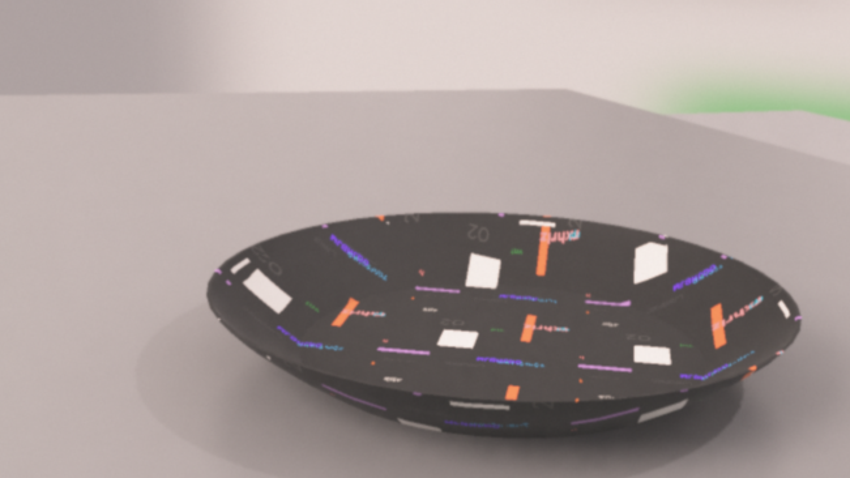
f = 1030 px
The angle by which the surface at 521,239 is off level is 41 deg.
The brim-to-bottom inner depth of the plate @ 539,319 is 3 centimeters.
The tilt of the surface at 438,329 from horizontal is 0 deg.
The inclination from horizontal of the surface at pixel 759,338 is 40 deg.
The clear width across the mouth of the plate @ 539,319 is 28 centimeters.
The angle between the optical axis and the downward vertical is 75 deg.
